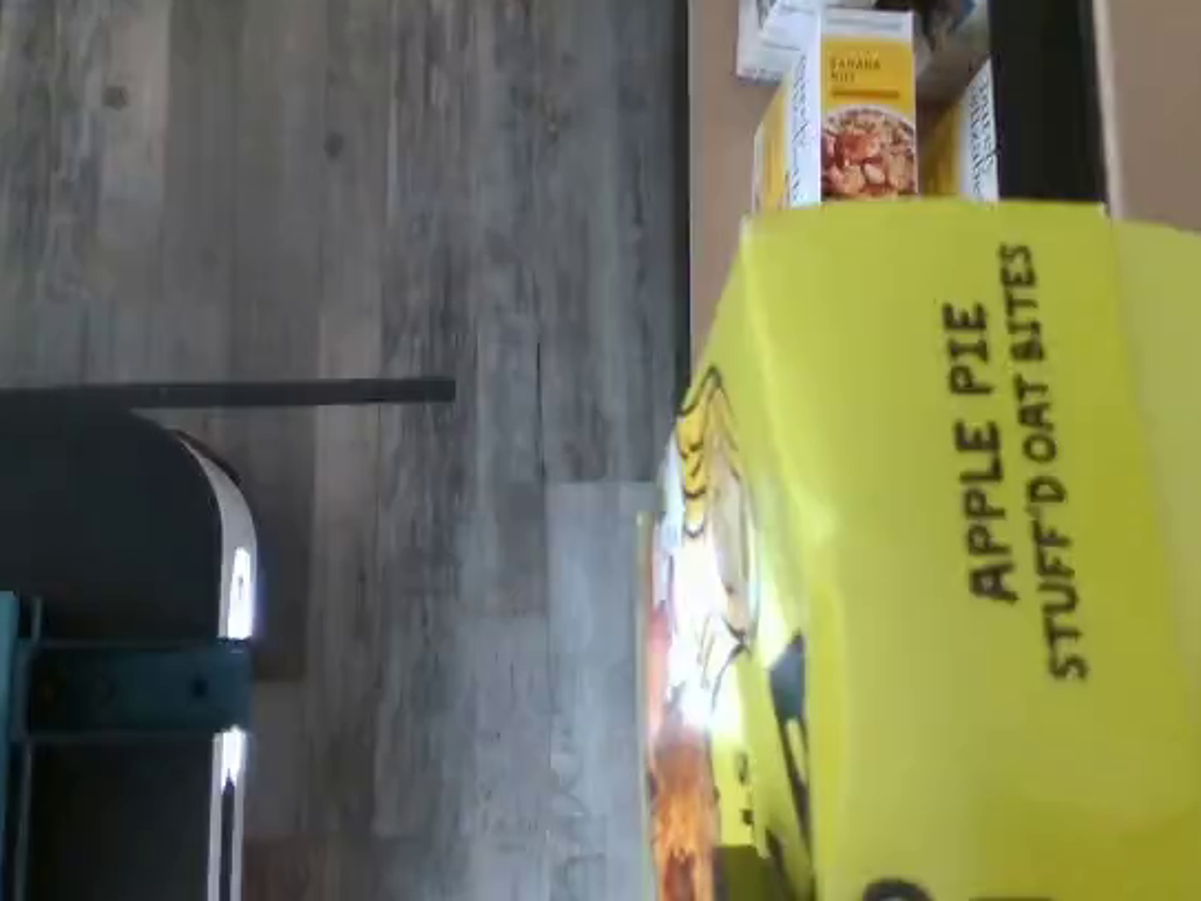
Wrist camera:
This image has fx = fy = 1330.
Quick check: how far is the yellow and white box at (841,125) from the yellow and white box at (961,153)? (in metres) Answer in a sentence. The actual distance between the yellow and white box at (841,125) and the yellow and white box at (961,153) is close to 0.141 m.
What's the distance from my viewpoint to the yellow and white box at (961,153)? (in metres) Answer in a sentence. In camera coordinates, the yellow and white box at (961,153) has a depth of 0.888 m.
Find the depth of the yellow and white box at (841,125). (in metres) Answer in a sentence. From where the picture was taken, the yellow and white box at (841,125) is about 0.785 m away.
